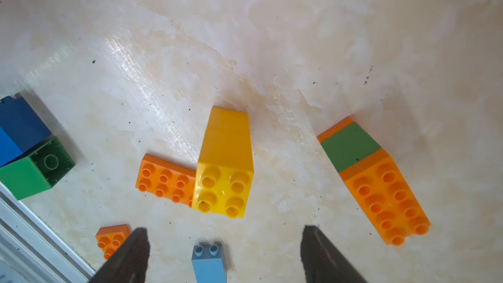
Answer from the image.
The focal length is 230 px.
The physical width of the green brick at (31, 174) comes out to 3 cm.
In this image, the depth of the green brick at (31, 174) is roughly 19 cm.
A gripper closing on the yellow brick at (224, 173) needs an opening of about 3 cm.
